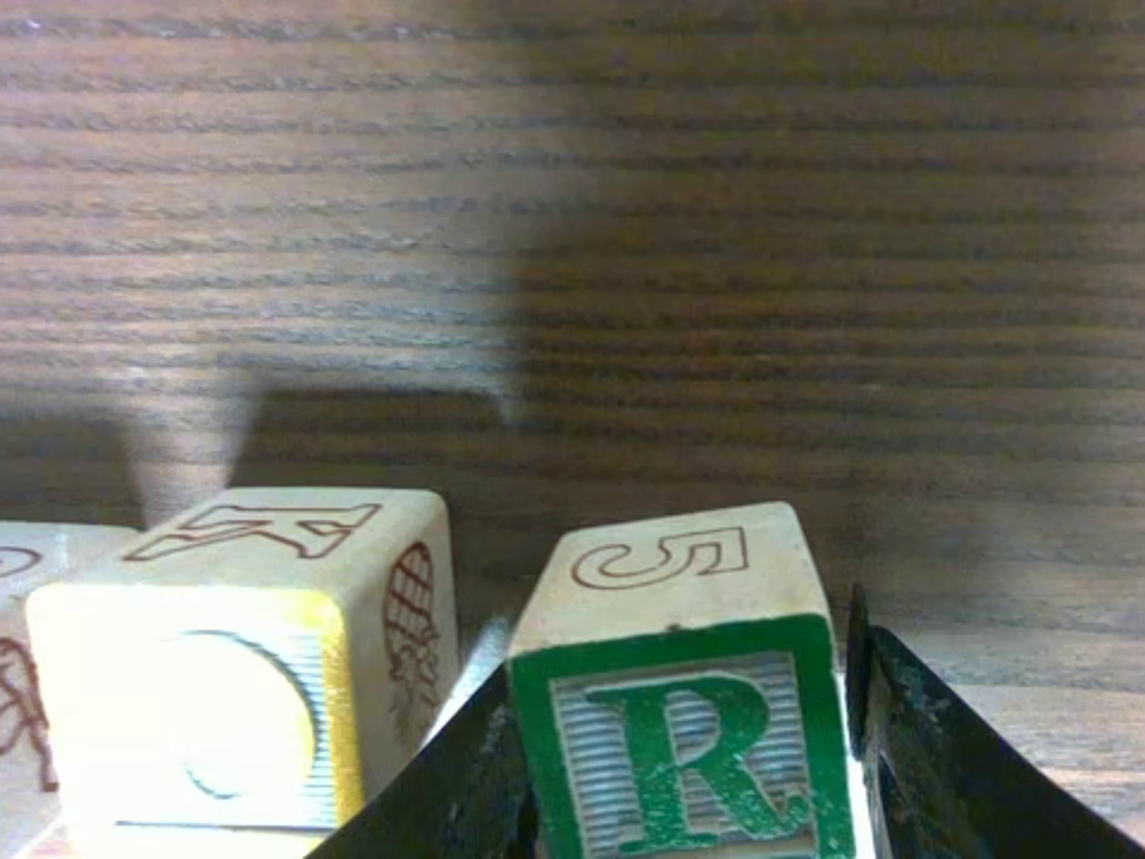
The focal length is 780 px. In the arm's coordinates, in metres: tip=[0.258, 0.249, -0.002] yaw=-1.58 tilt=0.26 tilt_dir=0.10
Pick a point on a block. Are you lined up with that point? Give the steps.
Block: pixel (671, 647)
Spot straight below the gripper: (684, 710)
Offset right in the picture ≈ -0.001 m
Offset up in the picture ≈ 0.014 m
Picture right, in the arm's axes = (cos(yaw), sin(yaw)) = (cos(-1.58), sin(-1.58)) = (-0.009, -1.000)
Picture up, in the arm's axes = (-sin(yaw), cos(yaw)) = (1.000, -0.009)
Move = offset right * picture right + offset up * picture up = -0.001 * (-0.009, -1.000) + 0.014 * (1.000, -0.009) = (0.014, 0.001) m
New position = tip + move = (0.258, 0.249) + (0.014, 0.001) = (0.272, 0.250) m
Distance to move = sqrt(0.014^2 + 0.001^2) = 0.014 m
Lined up (within 0.02 m)? 0.014 < 0.02, so yes
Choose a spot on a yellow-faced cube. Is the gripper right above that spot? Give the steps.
Yellow-faced cube: pixel (246, 645)
Spot straight below the gripper: (684, 710)
Offset right in the picture ≈ -0.039 m
Offset up in the picture ≈ 0.019 m
Picture right, in the arm's axes = (cos(yaw), sin(yaw)) = (cos(-1.58), sin(-1.58)) = (-0.009, -1.000)
Picture up, in the arm's axes = (-sin(yaw), cos(yaw)) = (1.000, -0.009)
Move = offset right * picture right + offset up * picture up = -0.039 * (-0.009, -1.000) + 0.019 * (1.000, -0.009) = (0.019, 0.039) m
New position = tip + move = (0.258, 0.249) + (0.019, 0.039) = (0.277, 0.288) m
Distance to move = sqrt(0.019^2 + 0.039^2) = 0.043 m
Lined up (within 0.02 m)? 0.043 >= 0.02, so no
